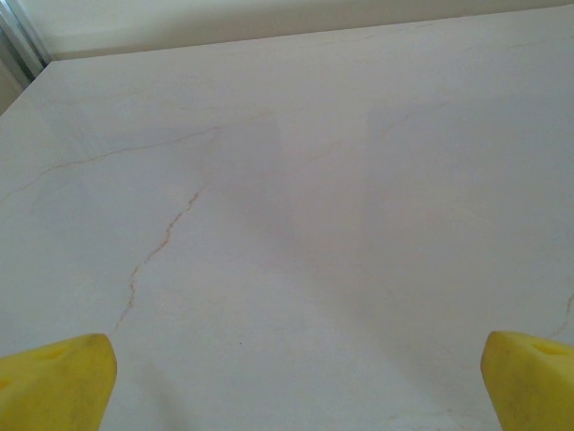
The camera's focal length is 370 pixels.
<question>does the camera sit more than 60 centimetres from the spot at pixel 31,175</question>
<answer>No</answer>
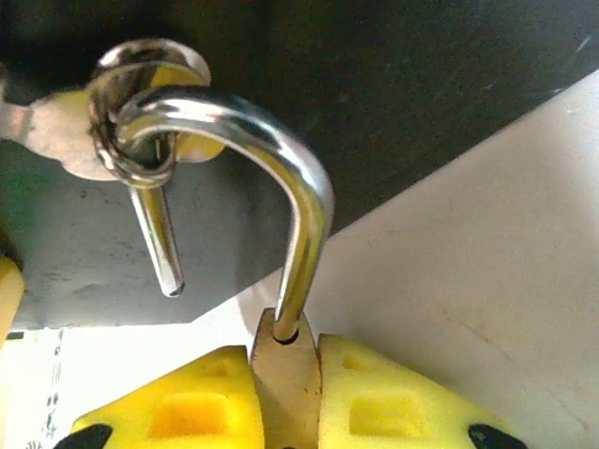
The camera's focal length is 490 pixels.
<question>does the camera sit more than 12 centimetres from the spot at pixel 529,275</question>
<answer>No</answer>
